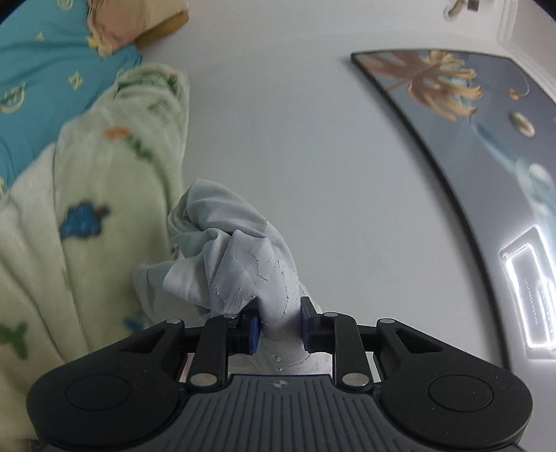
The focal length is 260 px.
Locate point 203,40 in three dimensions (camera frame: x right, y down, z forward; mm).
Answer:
(-351, -910, 865)

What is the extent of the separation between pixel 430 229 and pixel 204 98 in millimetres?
903

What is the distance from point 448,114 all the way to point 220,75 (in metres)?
0.905

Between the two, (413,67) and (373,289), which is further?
(413,67)

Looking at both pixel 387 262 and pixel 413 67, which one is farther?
pixel 413 67

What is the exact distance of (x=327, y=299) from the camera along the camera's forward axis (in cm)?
48.9

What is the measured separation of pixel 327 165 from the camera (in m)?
0.623

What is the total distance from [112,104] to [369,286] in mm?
574

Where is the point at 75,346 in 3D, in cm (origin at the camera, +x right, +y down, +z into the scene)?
(-18.9, 9.5, 16.9)

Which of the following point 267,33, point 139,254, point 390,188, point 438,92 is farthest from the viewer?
point 267,33

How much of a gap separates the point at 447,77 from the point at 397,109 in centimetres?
34.4

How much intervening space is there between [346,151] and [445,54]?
2.697 feet

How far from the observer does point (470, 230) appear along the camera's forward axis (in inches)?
18.63

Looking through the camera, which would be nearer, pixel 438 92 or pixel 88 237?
pixel 88 237

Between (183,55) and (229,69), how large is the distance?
0.818 ft

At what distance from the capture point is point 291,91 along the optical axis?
30.73 inches

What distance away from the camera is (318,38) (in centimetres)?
93.9

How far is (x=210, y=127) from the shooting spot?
783mm

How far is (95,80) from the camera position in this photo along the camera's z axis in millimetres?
418

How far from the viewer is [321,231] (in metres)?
0.551

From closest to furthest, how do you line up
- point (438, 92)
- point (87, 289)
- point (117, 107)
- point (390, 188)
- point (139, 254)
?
point (87, 289)
point (139, 254)
point (117, 107)
point (390, 188)
point (438, 92)

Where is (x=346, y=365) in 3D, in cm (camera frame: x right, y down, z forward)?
(1.9, 3.5, 6.7)

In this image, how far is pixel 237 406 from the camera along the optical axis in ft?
0.169
